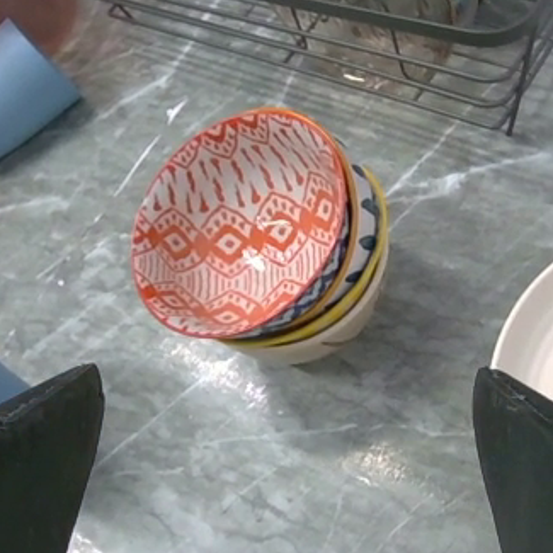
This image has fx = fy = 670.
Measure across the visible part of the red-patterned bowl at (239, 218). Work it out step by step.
Physical span ≈ 11.8 cm
Edges: (184, 333), (294, 112)
Span in the image = √((294 - 184)² + (333 - 112)²) = 247 px
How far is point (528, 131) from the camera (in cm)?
43.1
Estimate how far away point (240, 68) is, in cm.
53.1
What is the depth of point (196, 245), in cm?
36.6
